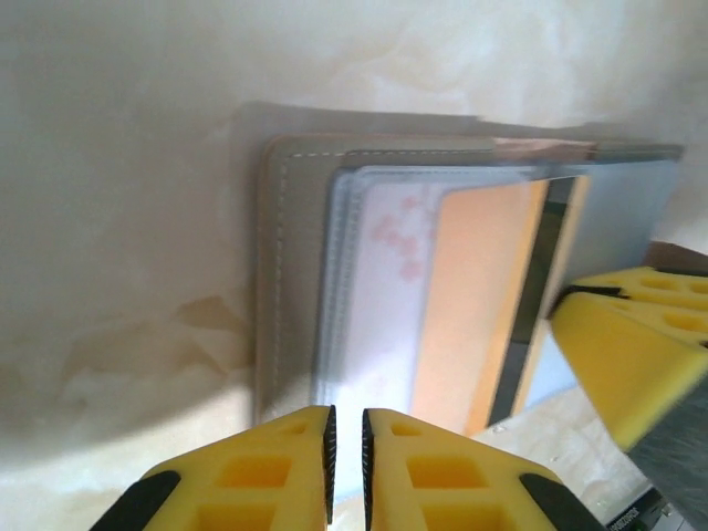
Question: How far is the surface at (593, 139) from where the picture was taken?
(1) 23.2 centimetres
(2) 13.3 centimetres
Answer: 2

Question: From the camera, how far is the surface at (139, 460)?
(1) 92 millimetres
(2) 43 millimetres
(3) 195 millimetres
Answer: 1

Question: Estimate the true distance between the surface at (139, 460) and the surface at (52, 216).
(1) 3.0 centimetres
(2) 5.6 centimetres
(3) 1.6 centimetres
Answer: 2

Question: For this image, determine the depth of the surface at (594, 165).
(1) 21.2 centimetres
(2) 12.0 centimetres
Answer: 2

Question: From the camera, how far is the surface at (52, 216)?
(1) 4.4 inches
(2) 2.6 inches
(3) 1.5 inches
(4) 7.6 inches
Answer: 2

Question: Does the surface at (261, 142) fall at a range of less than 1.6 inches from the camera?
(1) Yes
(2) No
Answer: 2

